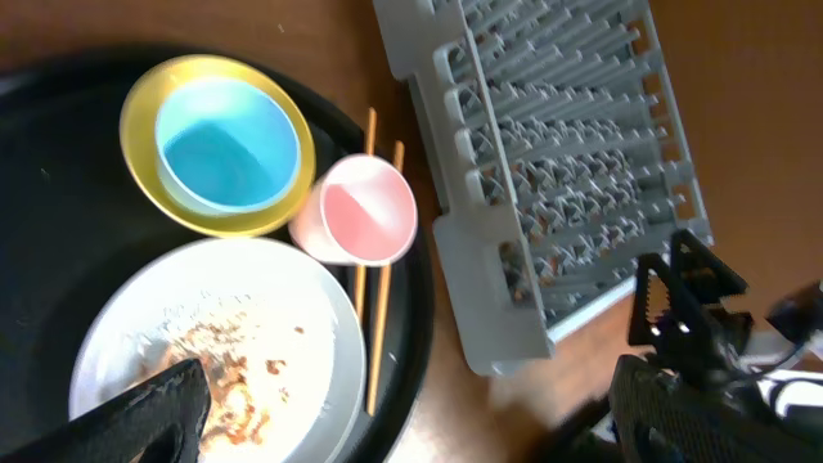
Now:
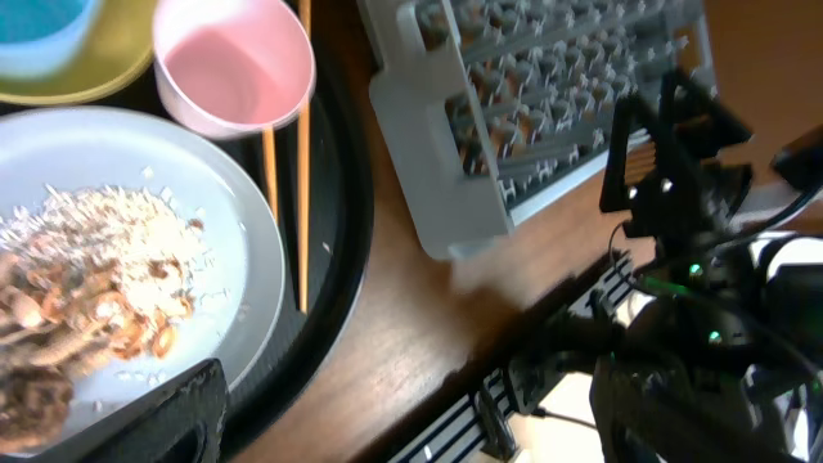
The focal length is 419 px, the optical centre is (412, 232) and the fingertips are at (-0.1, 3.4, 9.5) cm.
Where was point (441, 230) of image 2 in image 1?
[487, 348]
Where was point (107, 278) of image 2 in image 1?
[237, 371]
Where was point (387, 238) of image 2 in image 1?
[439, 352]
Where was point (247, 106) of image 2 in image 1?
[363, 246]
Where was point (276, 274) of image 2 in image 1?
[355, 379]
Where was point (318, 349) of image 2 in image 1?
[378, 451]
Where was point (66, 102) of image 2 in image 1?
[242, 234]
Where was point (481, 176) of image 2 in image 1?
[524, 304]
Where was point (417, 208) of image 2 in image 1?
[465, 327]
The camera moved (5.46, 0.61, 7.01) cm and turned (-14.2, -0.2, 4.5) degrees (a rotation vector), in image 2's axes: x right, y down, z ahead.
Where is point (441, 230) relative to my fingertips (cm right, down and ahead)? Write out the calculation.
In image 1: (487, 348)
Lens distortion: small
Corrected for the turn = (487, 348) rotated by (14.2, 0.2, -4.5) degrees = (490, 235)
Parallax in x = 490 − 441 = 49 px
Pixels from centre = 490 − 412 = 78 px
Depth = (focal length × move right − pixels from centre × move ahead) ÷ parallax = (419 × 5.46 − 78 × 7.01) ÷ 49 = (2287.74 − 546.78) ÷ 49 = 1740.96 ÷ 49 = 35.5 cm
Right of the camera = (x − centre x) × depth ÷ focal length = (441 − 412) × 35.5 ÷ 419 = 2.5 cm
Down from the camera = (y − centre y) × depth ÷ focal length = (230 − 232) × 35.5 ÷ 419 = -0.2 cm
From the fingertips = (right, down, depth) − fingertips = (2.5, -0.2, 35.5) − (-0.1, 3.4, 9.5) = (2.6, -3.6, 26.0) cm
Between the fingers? no
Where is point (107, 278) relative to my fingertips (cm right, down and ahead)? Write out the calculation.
In image 1: (237, 371)
Lens distortion: small
Corrected for the turn = (237, 371) rotated by (14.2, 0.2, -4.5) degrees = (255, 275)
Parallax in x = 255 − 107 = 148 px
Pixels from centre = 255 − 412 = -157 px
Depth = (focal length × move right − pixels from centre × move ahead) ÷ parallax = (419 × 5.46 − (-157) × 7.01) ÷ 148 = (2287.74 − (-1100.57)) ÷ 148 = 3388.31 ÷ 148 = 22.9 cm
Right of the camera ≈ -16.9 cm
Down from the camera ≈ 2.5 cm
From the fingertips = (right, down, depth) − fingertips = (-16.9, 2.5, 22.9) − (-0.1, 3.4, 9.5) = (-16.8, -0.9, 13.4) cm
Between the fingers? no
